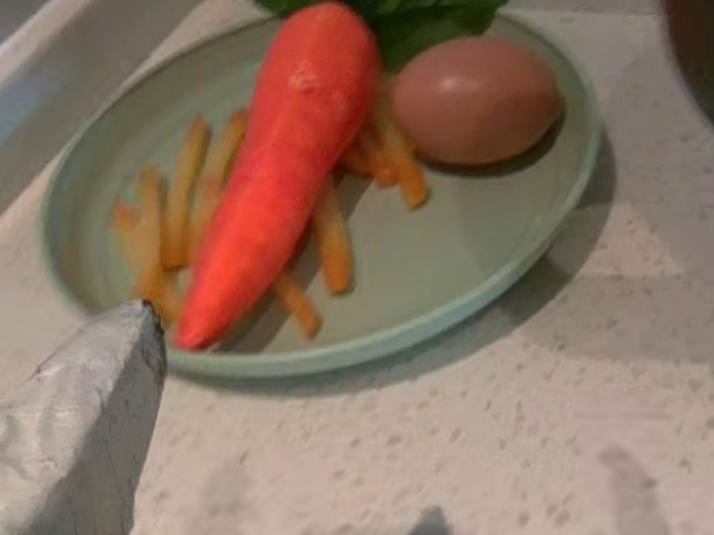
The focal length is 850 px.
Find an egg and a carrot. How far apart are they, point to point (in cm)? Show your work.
Egg: at (475, 97), depth ≈ 29.5 cm
Carrot: at (277, 165), depth ≈ 28.1 cm
Difference in the image plane ≈ 7.2 cm
Depth difference = 29.5 - 28.1 = 1.4 cm
Total distance = sqrt(difference in the image plane^2 + depth difference^2) = sqrt(7.2^2 + 1.4^2) = 7.3 cm
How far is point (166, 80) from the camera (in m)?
0.365
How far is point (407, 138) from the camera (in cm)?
30.9
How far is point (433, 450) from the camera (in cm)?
23.8
